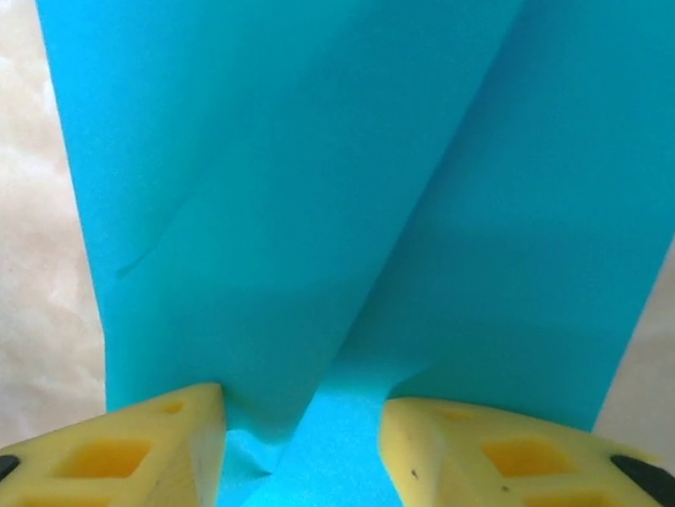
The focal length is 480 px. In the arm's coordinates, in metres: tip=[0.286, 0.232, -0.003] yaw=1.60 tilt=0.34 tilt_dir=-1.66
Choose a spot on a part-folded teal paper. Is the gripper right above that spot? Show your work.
Part-folded teal paper: pixel (382, 160)
Going straight down, the gripper lands at: (317, 405)
Gap right in the picture ≈ 0.012 m
Gap up in the picture ≈ 0.052 m
Picture right, in the arm's axes = (cos(yaw), sin(yaw)) = (cos(1.60), sin(1.60)) = (-0.029, 1.000)
Picture up, in the arm's axes = (-sin(yaw), cos(yaw)) = (-1.000, -0.029)
Move = gap right · picture right + gap up · picture up = 0.012 · (-0.029, 1.000) + 0.052 · (-1.000, -0.029) = (-0.052, 0.010) m
New position = tip + move = (0.286, 0.232) + (-0.052, 0.010) = (0.234, 0.242) m
Distance to move = √((-0.052)² + 0.010²) = 0.053 m
Lined up (within 0.02 m)? 0.053 ≥ 0.02, so no
